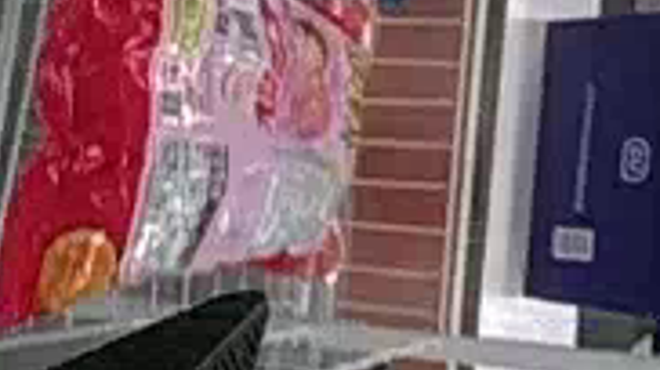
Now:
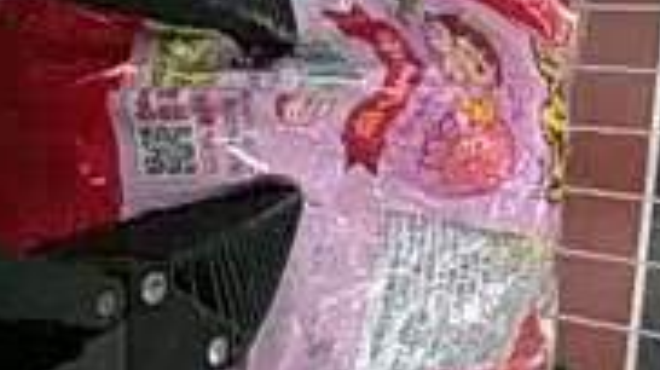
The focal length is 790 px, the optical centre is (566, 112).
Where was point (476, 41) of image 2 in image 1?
[318, 39]
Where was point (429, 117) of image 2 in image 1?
[294, 87]
